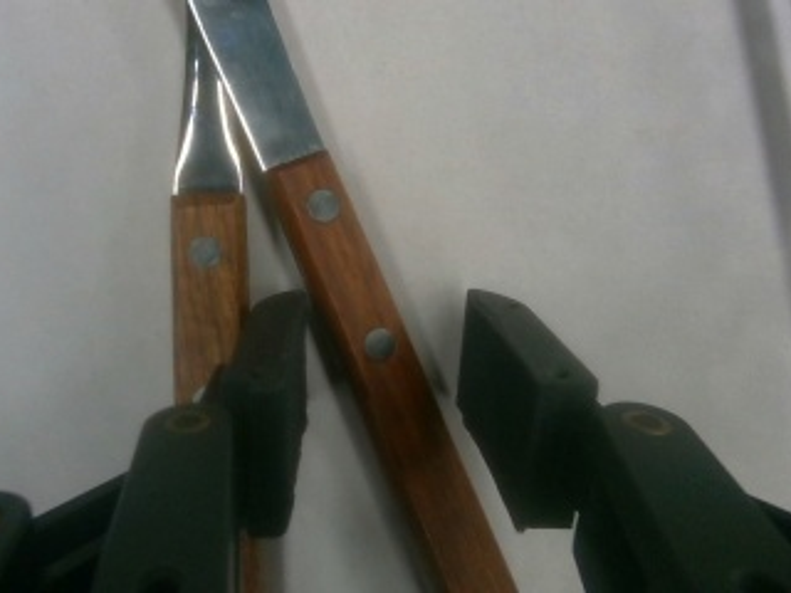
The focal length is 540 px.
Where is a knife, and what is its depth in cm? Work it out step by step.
Pixel: (344, 282)
Endpoints: (316, 310), (384, 281)
Size in pixels = sqrt((384 - 316)^2 + (310 - 281)^2) = 74 px
Real size ≈ 1.4 cm
Distance from the camera = focal length * real size / size in pixels = 540 * 1.4 / 74 = 10.2 cm
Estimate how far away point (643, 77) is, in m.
0.111
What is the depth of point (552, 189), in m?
0.111
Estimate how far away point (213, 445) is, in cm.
6.2
